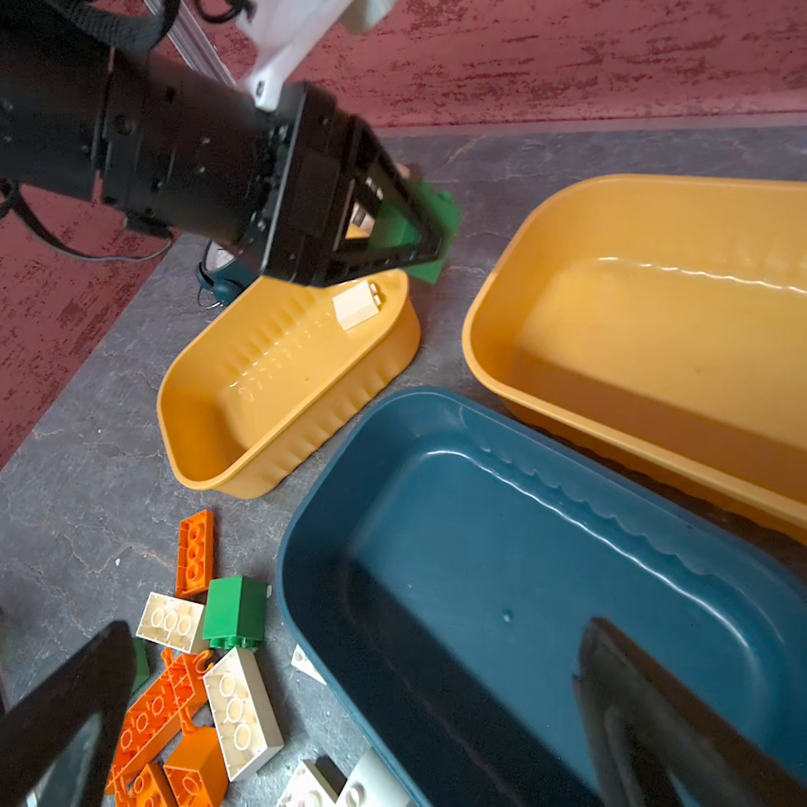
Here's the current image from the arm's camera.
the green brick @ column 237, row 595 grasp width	4 centimeters
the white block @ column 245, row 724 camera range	29 centimeters
